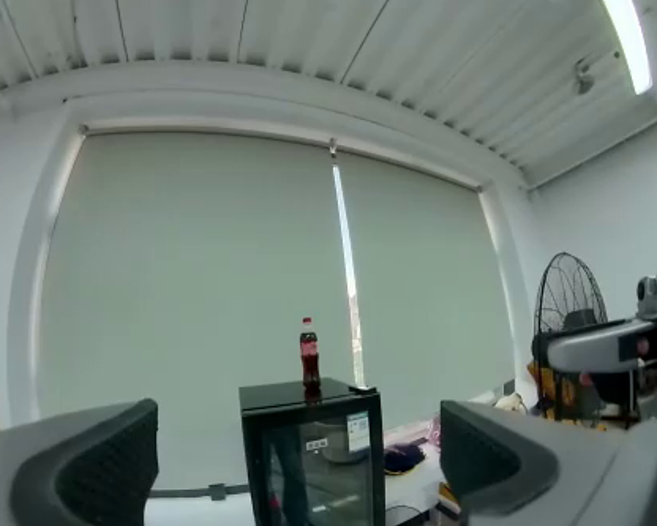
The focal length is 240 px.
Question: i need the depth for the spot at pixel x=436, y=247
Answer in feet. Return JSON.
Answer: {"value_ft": 5.8}

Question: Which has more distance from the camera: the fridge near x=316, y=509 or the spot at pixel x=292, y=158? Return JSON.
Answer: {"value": "spot at pixel x=292, y=158"}

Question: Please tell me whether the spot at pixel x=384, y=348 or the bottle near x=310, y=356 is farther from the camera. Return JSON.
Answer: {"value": "spot at pixel x=384, y=348"}

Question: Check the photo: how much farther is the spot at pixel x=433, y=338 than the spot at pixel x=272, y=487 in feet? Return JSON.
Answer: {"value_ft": 3.6}

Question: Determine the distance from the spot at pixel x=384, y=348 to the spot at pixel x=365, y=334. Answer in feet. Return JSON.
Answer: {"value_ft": 0.5}

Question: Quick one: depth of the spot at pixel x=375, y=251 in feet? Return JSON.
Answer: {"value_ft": 4.9}

